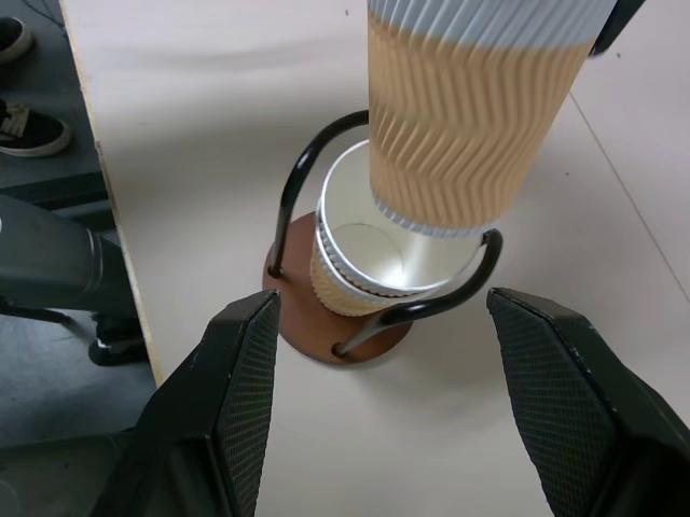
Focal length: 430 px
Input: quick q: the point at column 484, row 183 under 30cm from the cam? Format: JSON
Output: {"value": true}
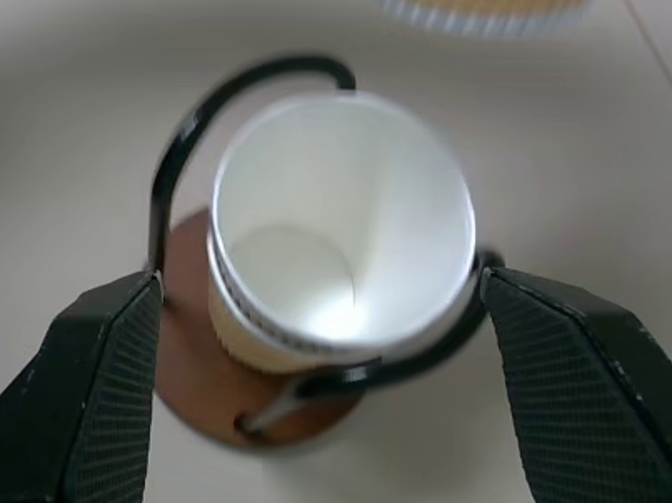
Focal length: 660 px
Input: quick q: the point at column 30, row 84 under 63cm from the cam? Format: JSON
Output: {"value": true}
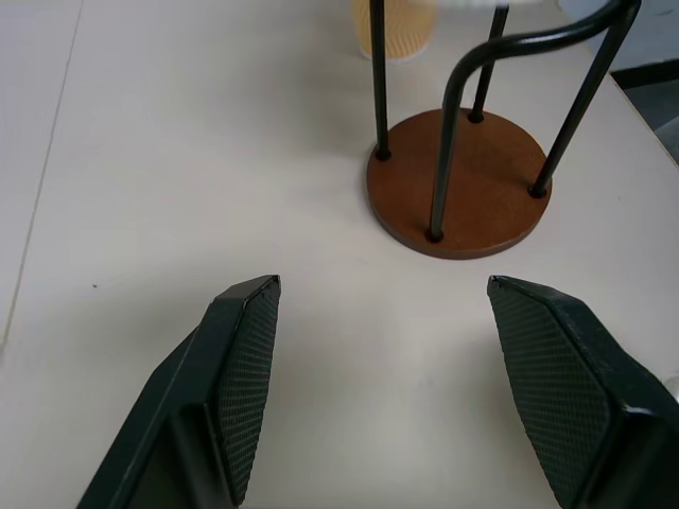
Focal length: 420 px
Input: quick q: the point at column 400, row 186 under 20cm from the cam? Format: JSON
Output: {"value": false}
